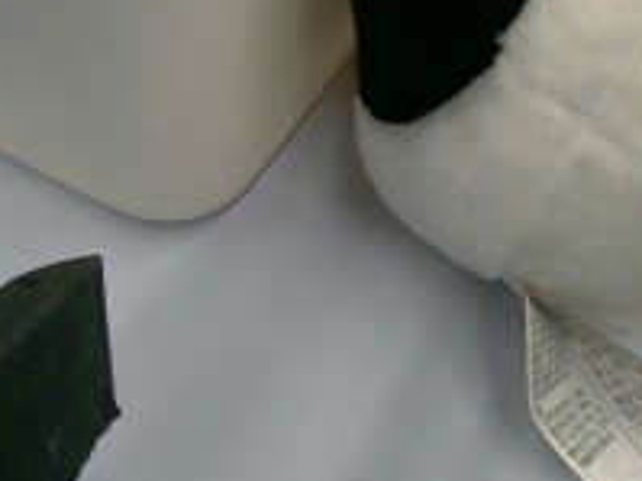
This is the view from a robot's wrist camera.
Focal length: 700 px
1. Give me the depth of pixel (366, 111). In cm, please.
18.9 cm from the camera.
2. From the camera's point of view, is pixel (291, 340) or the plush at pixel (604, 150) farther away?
Pixel (291, 340) lies farther out.
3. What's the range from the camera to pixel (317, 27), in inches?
I'd estimate 8.0 in.
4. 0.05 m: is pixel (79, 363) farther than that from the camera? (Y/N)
Y.
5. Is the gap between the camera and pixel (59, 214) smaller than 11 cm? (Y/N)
N.
